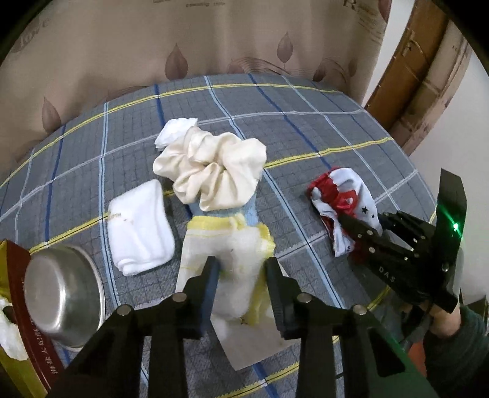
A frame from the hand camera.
What's the camera depth reading for the cream cloth at pixel (221, 167)?
A) 152 mm B) 80 mm
A
Estimate depth: the white towel at pixel (141, 242).
A) 409 mm B) 244 mm C) 146 mm
C
How wide is the cream cloth at pixel (221, 167), so I know how far to open the claw?
A) 98 mm B) 62 mm
B
